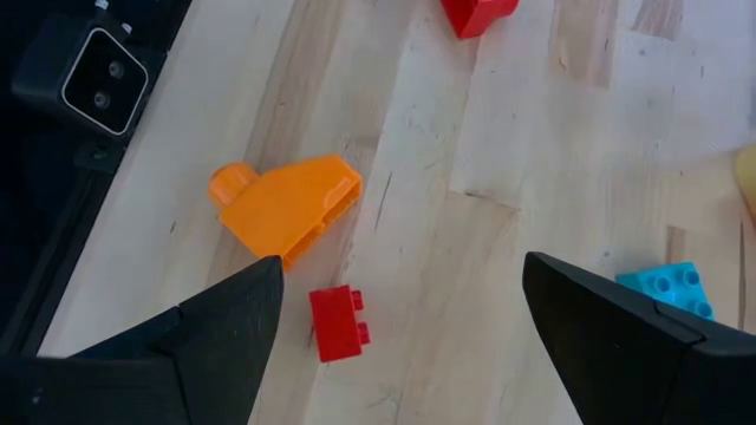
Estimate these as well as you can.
<question>Work out how far the orange toy at (281, 207) is from the camera's viewpoint. [millimeters]</question>
<answer>About 187 mm.</answer>
<question>gripper aperture needed for the small red block at (343, 334) in millimeters?</question>
<answer>About 19 mm.</answer>
<question>At what distance from the camera does the small red block at (343, 334) appear in millimeters?</question>
<answer>About 175 mm.</answer>
<question>Estimate the actual length of the small red block at (343, 334). [millimeters]</question>
<answer>About 31 mm.</answer>
<question>distance from camera to the small blue block at (670, 283) in millimeters?</question>
<answer>About 196 mm.</answer>
